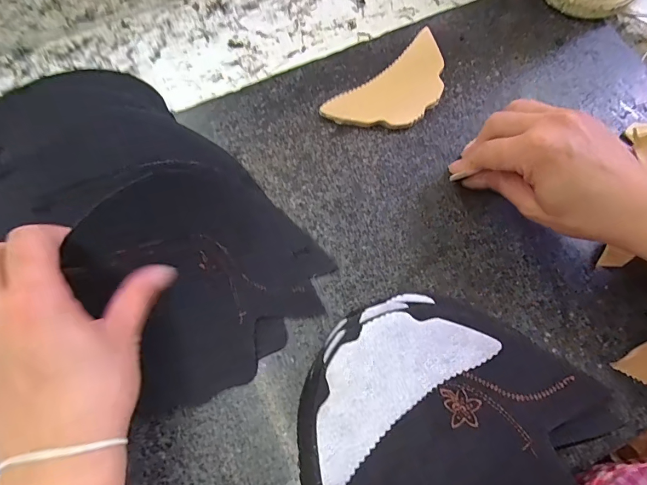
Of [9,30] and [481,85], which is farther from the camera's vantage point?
[9,30]

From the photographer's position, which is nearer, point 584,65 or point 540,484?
point 540,484

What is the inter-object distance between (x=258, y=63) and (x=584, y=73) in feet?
1.042

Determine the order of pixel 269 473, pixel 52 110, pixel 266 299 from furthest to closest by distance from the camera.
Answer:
pixel 52 110, pixel 266 299, pixel 269 473

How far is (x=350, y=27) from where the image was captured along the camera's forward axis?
42.7 cm

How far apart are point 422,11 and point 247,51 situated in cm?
19.0

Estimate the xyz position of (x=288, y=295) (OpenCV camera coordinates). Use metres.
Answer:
(-0.025, 0.040, 0.309)

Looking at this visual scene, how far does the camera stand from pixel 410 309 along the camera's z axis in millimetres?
264

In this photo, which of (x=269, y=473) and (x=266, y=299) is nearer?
(x=269, y=473)

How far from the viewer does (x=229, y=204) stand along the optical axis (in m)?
0.317

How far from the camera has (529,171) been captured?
0.842 feet

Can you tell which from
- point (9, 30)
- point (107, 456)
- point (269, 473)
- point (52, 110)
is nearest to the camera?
point (107, 456)

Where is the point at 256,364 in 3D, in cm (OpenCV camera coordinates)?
(-4.7, 8.7, 29.5)

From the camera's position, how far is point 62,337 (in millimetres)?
222

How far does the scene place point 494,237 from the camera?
0.318 meters

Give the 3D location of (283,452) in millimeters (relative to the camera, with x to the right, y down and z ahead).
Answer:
(-26, 141, 276)

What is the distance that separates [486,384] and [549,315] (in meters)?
0.090

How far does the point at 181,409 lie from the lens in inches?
11.37

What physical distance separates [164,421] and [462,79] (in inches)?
14.71

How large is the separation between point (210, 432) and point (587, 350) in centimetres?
27.4

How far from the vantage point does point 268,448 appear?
0.278m

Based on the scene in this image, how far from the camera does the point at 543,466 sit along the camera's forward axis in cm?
22.8

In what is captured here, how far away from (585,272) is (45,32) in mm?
548
